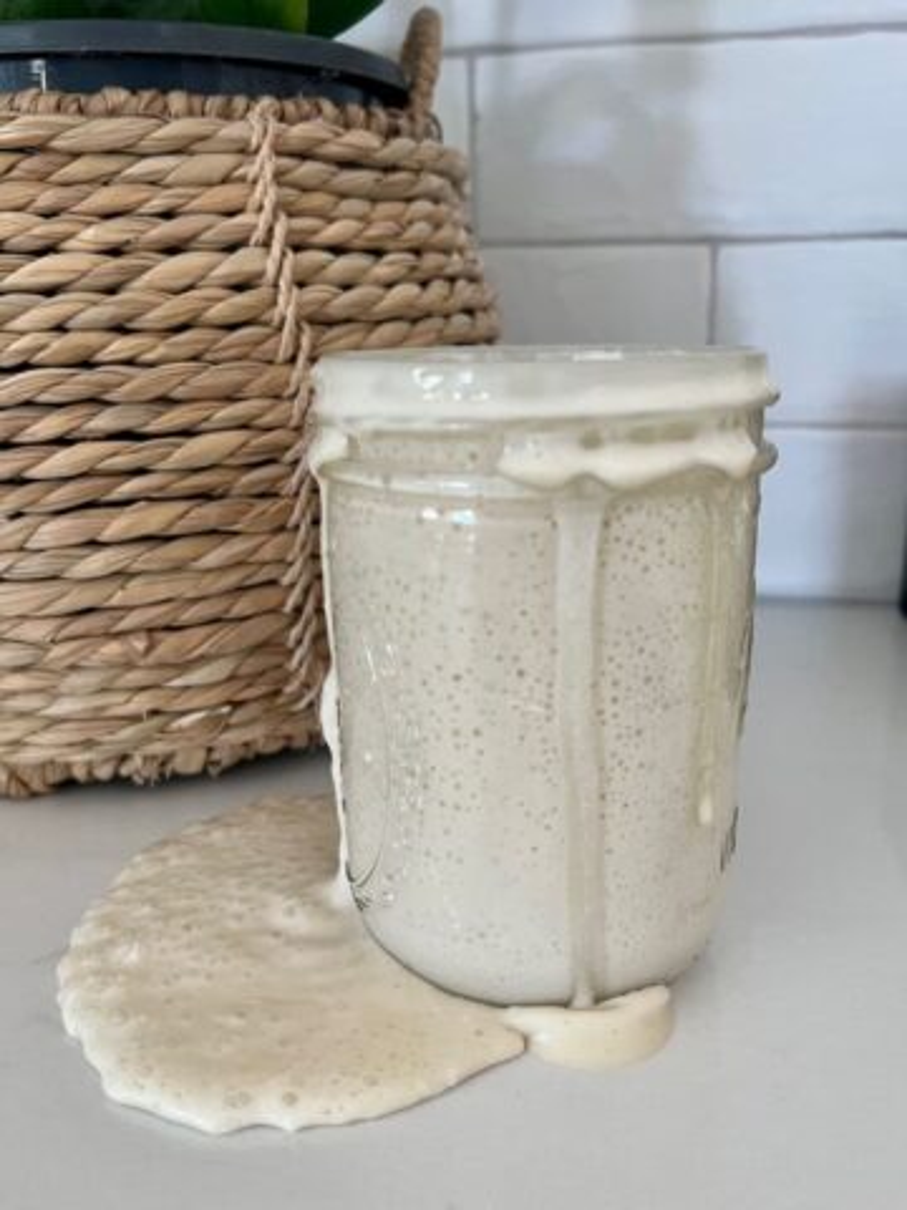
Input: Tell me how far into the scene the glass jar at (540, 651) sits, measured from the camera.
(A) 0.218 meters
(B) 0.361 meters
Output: (B)
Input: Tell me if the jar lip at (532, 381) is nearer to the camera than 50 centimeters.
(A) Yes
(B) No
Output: (A)
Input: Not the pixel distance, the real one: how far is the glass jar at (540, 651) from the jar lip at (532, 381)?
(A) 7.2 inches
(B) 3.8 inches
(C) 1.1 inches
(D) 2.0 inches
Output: (D)
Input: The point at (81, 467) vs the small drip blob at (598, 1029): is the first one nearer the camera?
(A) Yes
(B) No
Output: (B)
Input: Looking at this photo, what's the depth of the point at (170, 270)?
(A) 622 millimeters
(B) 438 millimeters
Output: (B)
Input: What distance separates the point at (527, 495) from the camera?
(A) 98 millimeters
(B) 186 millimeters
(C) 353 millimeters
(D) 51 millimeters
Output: (C)
